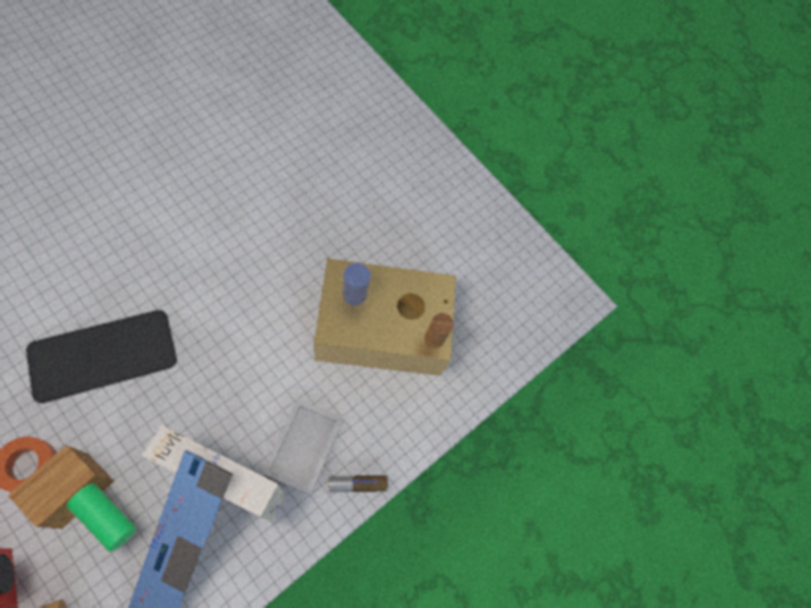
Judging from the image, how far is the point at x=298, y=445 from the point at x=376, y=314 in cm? 17
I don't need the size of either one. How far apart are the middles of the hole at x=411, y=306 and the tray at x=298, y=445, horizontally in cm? 19
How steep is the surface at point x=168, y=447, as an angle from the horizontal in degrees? 0
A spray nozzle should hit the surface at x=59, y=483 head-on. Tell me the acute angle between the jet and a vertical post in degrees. 0
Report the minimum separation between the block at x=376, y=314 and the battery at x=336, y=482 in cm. 13
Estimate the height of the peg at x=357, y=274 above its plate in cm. 5
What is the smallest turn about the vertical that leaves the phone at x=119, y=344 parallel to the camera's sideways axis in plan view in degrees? 19
